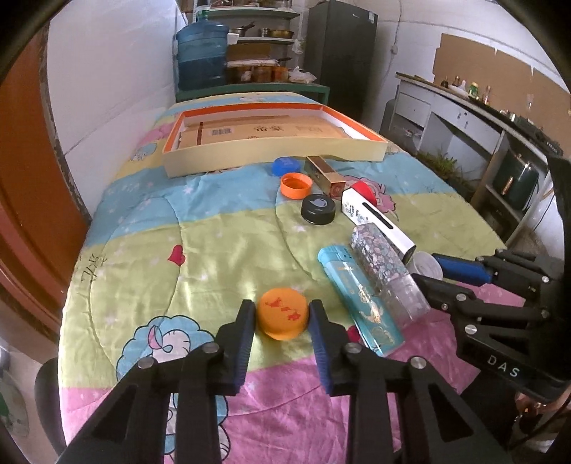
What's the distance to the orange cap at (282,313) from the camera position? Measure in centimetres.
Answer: roughly 11.5cm
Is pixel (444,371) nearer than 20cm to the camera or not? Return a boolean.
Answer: true
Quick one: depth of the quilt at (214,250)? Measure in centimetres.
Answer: roughly 15.4cm
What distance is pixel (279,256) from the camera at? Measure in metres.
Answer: roughly 0.155m
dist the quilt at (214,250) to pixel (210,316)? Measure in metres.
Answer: roughly 0.052m
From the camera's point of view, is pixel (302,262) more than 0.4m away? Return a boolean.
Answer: false
